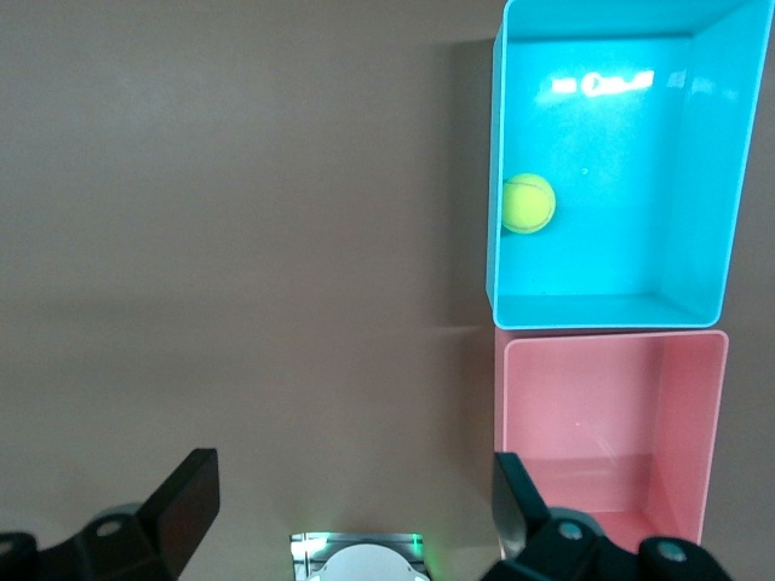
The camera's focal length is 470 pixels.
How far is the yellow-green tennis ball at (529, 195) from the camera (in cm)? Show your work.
Physical size ≈ 6.8 cm
Opposite edges: (529, 173), (529, 233)
Apparent size = 233 − 173 = 60 px
Distance from the camera = focal length × physical size / apparent size = 470 × 6.8 / 60 = 53.3 cm
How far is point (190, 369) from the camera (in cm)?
61.7
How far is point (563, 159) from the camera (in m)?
0.55
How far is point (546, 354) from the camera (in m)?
0.60
